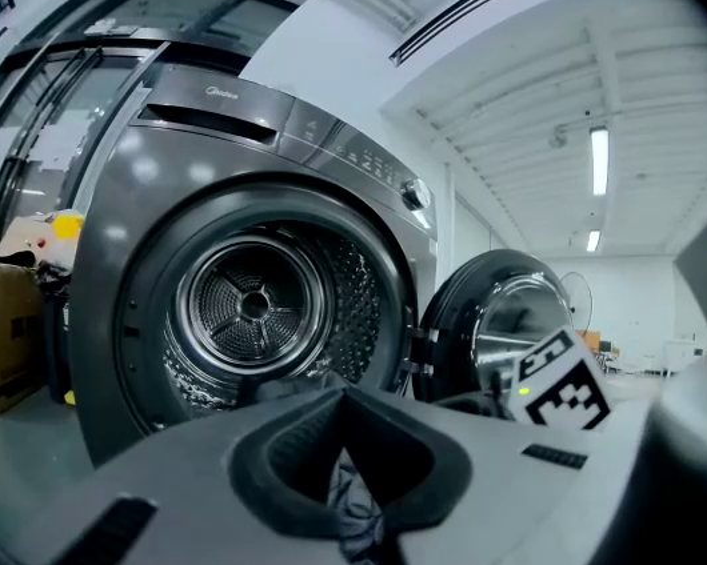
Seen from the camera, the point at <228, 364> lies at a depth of 57 cm.
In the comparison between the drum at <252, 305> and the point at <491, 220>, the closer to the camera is the drum at <252, 305>.
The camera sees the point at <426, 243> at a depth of 41 cm.
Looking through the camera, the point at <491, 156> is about 207 cm away.
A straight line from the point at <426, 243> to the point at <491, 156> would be 276 cm long.
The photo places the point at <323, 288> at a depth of 76 cm.
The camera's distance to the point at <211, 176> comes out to 18 cm.
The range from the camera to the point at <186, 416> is 17 cm.
